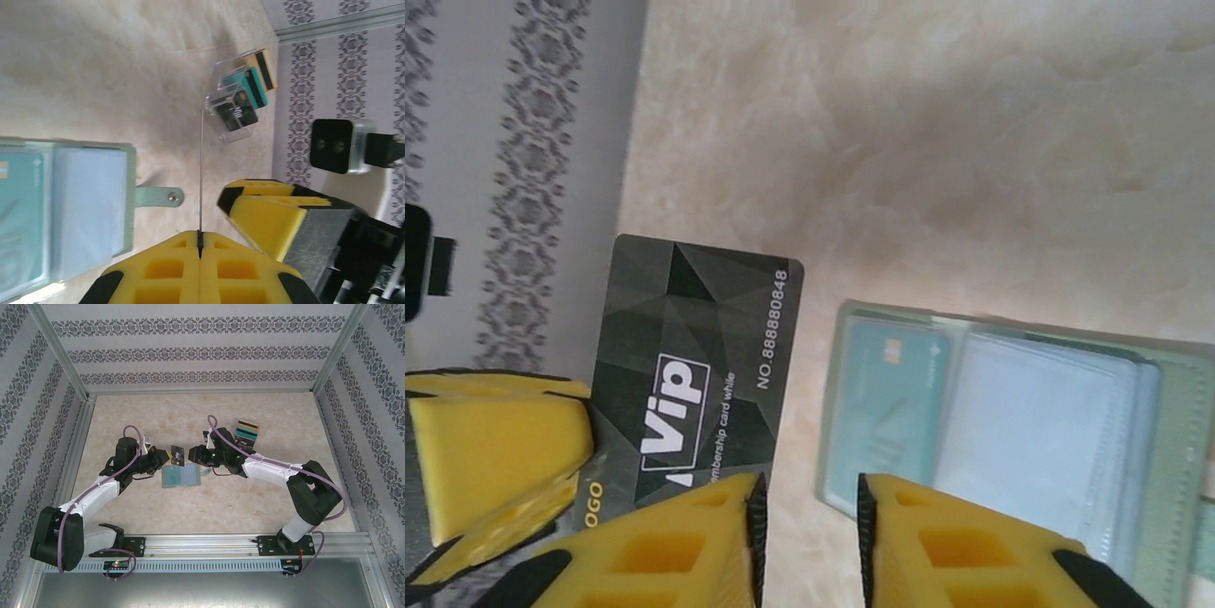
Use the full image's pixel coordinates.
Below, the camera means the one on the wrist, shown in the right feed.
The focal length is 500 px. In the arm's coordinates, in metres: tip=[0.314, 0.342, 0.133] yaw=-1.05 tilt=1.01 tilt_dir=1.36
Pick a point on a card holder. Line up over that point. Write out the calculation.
Card holder: at (1046, 424)
Where the gripper would land: (1070, 446)
Error right in the picture ≈ -0.008 m
Error up in the picture ≈ 0.007 m
Picture right, in the arm's axes = (cos(yaw), sin(yaw)) = (cos(-1.05), sin(-1.05)) = (0.498, -0.867)
Picture up, in the arm's axes = (-sin(yaw), cos(yaw)) = (0.867, 0.498)
Move = error right · picture right + error up · picture up = -0.008 · (0.498, -0.867) + 0.007 · (0.867, 0.498) = (0.002, 0.010) m
Goal = tip + move = (0.314, 0.342) + (0.002, 0.010) = (0.316, 0.352) m
Length of the move = √(0.002² + 0.010²) = 0.010 m
Lined up before the move (within 0.02 m)? 0.010 < 0.02, so yes
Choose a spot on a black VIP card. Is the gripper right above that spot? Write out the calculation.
Black VIP card: at (695, 361)
Where the gripper would land: (1070, 446)
Error right in the picture ≈ -0.035 m
Error up in the picture ≈ 0.027 m
Picture right, in the arm's axes = (cos(yaw), sin(yaw)) = (cos(-1.05), sin(-1.05)) = (0.498, -0.867)
Picture up, in the arm's axes = (-sin(yaw), cos(yaw)) = (0.867, 0.498)
Move = error right · picture right + error up · picture up = -0.035 · (0.498, -0.867) + 0.027 · (0.867, 0.498) = (0.006, 0.044) m
Goal = tip + move = (0.314, 0.342) + (0.006, 0.044) = (0.320, 0.386) m
Length of the move = √(0.006² + 0.044²) = 0.044 m
Lined up (within 0.02 m)? 0.044 ≥ 0.02, so no
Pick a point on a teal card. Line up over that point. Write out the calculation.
Teal card: at (886, 407)
Where the gripper would land: (1070, 446)
Error right in the picture ≈ -0.080 m
Error up in the picture ≈ 0.011 m
Picture right, in the arm's axes = (cos(yaw), sin(yaw)) = (cos(-1.05), sin(-1.05)) = (0.498, -0.867)
Picture up, in the arm's axes = (-sin(yaw), cos(yaw)) = (0.867, 0.498)
Move = error right · picture right + error up · picture up = -0.080 · (0.498, -0.867) + 0.011 · (0.867, 0.498) = (-0.030, 0.075) m
Goal = tip + move = (0.314, 0.342) + (-0.030, 0.075) = (0.284, 0.417) m
Length of the move = √((-0.030)² + 0.075²) = 0.081 m
Lined up before the move (within 0.02 m)? 0.081 ≥ 0.02, so no
